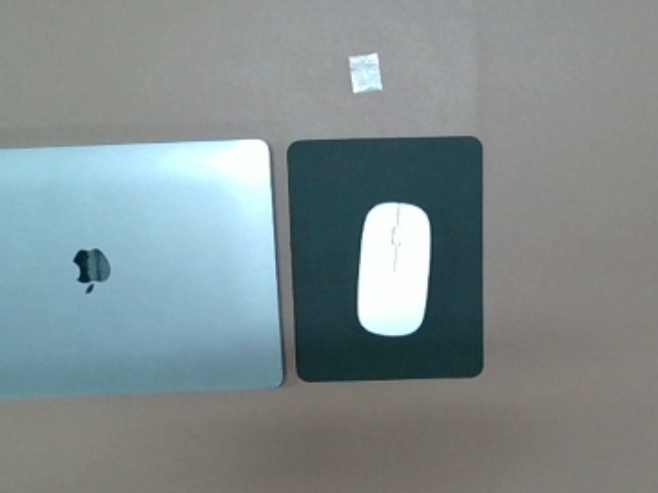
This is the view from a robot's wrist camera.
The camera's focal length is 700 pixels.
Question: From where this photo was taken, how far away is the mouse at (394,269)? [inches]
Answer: ~23.4 inches.

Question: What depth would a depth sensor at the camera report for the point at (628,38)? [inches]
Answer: ~22.3 inches.

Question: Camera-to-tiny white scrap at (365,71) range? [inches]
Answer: ~22.9 inches.

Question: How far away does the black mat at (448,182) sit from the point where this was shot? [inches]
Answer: ~23.1 inches.

